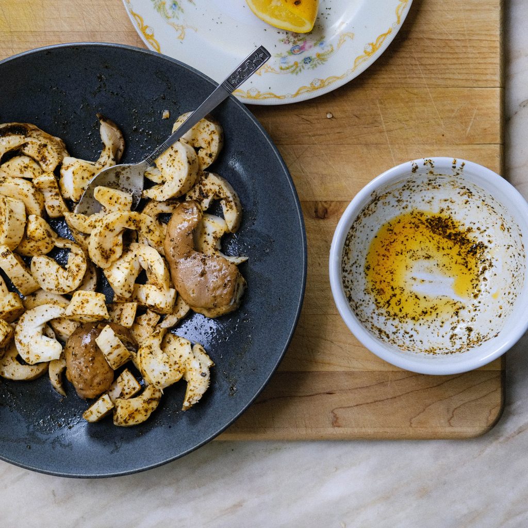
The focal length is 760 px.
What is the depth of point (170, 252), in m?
0.504
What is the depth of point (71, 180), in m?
0.511
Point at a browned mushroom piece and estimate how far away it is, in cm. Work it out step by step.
Location: (199, 267)
Endpoints: (172, 214), (224, 313)
Size in the image = sqrt((224 - 172)^2 + (313 - 214)^2) = 112 px
Physical size: about 7.4 cm
Depth = focal length * physical size / size in the image = 760 * 7.4 / 112 = 50.2 cm
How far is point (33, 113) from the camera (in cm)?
52.1
